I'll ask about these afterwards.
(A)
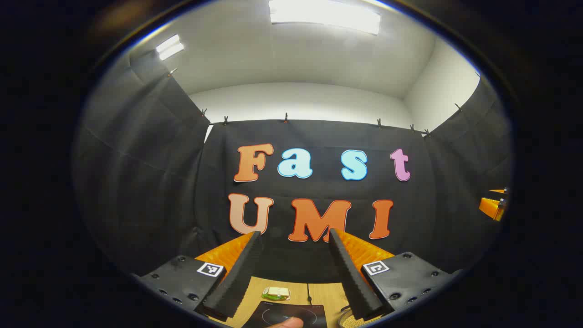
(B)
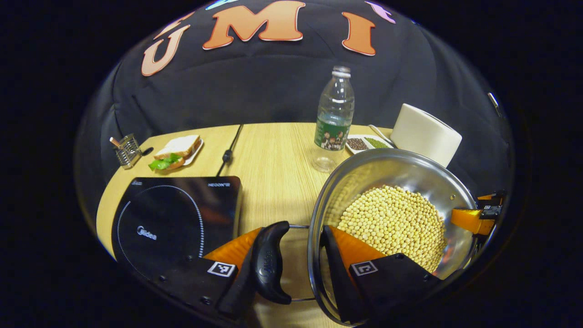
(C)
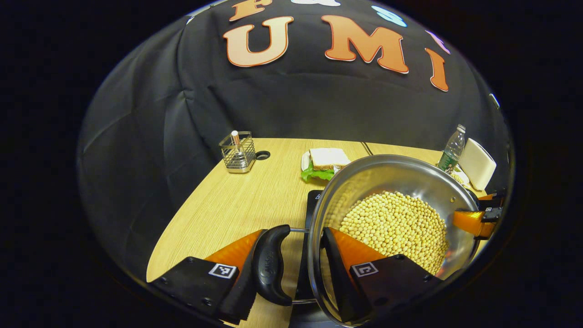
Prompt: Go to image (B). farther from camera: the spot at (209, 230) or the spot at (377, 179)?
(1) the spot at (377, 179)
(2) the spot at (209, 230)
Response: 1

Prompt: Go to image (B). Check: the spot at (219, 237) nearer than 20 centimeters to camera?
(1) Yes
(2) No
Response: 1

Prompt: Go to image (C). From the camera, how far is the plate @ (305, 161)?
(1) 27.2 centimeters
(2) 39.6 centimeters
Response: 2

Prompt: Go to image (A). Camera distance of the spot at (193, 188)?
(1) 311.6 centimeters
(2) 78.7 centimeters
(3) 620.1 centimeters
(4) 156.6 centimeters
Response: 2

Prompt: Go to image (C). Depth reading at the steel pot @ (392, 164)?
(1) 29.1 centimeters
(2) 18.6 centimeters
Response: 2

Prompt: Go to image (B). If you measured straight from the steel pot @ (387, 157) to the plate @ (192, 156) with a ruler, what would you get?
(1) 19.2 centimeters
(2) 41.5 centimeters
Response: 2

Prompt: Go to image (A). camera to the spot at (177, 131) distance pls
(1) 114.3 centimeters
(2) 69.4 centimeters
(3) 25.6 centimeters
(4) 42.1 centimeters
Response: 2

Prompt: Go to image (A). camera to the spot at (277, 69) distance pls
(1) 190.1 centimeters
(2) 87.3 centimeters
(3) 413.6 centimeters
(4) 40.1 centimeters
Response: 1

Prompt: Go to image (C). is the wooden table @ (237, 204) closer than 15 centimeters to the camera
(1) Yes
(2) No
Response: 2

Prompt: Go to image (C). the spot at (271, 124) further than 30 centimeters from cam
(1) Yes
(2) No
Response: 1

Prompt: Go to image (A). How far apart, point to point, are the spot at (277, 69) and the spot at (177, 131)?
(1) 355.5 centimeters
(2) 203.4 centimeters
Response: 2

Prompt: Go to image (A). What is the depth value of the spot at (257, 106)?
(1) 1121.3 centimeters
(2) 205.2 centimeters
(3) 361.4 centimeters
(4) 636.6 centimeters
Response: 2

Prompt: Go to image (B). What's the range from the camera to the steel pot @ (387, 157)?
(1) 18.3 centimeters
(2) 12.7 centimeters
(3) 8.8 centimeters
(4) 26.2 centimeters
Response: 1

